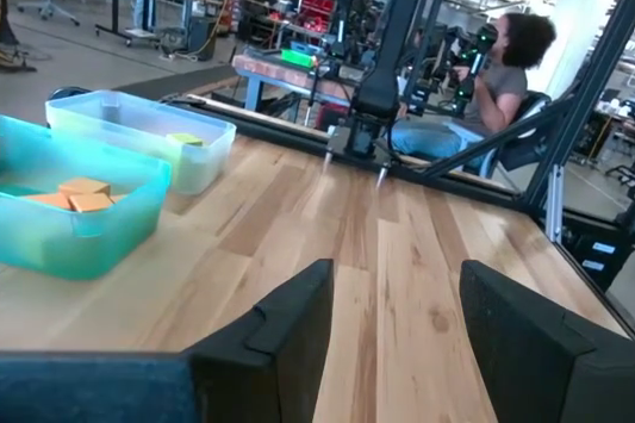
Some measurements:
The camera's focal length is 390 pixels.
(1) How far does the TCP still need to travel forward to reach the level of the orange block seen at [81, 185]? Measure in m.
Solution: 0.252 meters
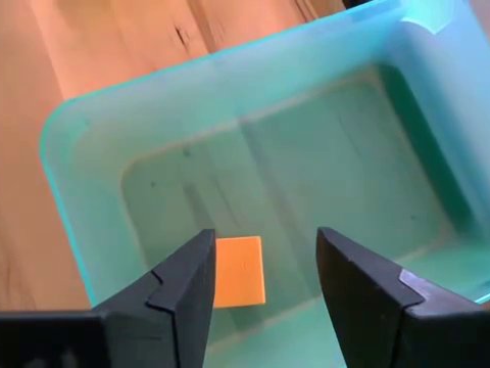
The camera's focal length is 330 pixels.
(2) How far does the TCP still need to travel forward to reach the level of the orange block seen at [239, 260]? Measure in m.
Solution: 0.034 meters
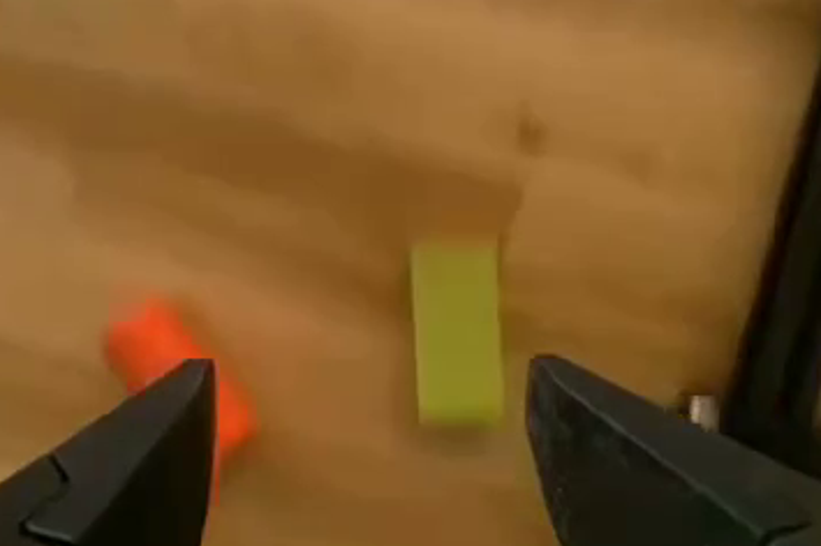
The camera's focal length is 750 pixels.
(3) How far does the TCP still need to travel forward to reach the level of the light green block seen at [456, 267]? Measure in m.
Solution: 0.155 meters
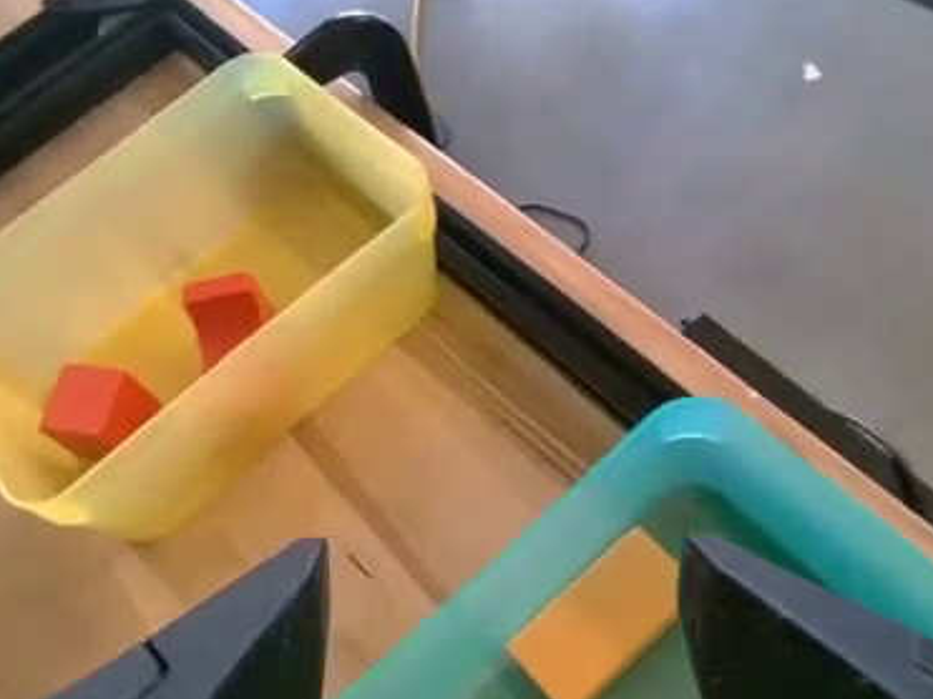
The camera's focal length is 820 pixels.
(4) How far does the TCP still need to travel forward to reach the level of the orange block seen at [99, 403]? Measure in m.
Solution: 0.210 meters
